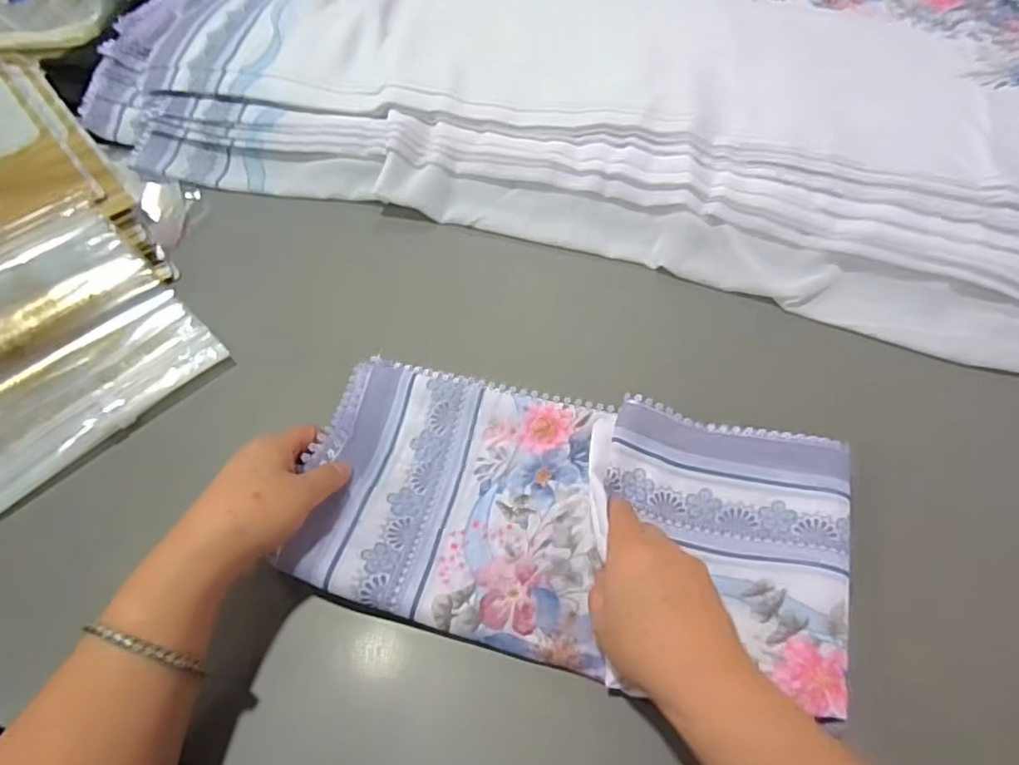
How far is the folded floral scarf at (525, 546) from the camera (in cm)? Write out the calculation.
Opposite edges: (303, 467), (848, 590)
Physical span ≈ 37.7 cm
Span in pixels = sqrt((848 - 303)^2 + (590 - 467)^2) = 559 px
Focal length ≈ 610 px
Distance = focal length * physical span / span in pixels = 610 * 37.7 / 559 = 41.1 cm
